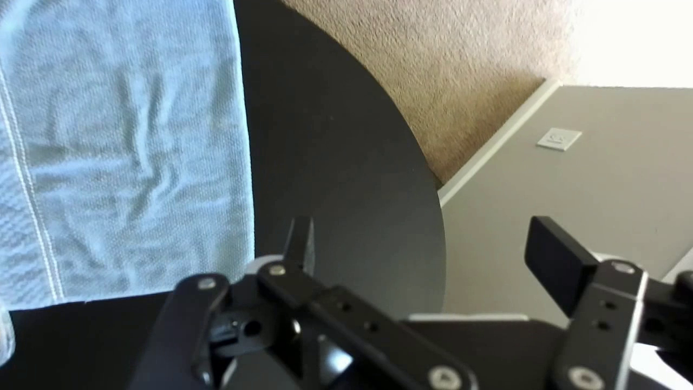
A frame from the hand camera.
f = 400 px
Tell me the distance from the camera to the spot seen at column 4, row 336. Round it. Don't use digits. fifty-one centimetres
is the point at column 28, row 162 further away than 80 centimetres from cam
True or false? false
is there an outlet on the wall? yes, a white one
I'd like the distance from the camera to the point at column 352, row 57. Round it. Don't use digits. fifty-eight centimetres
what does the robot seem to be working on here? probably handling or folding a cloth
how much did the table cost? i can't tell the table's price from a photo.
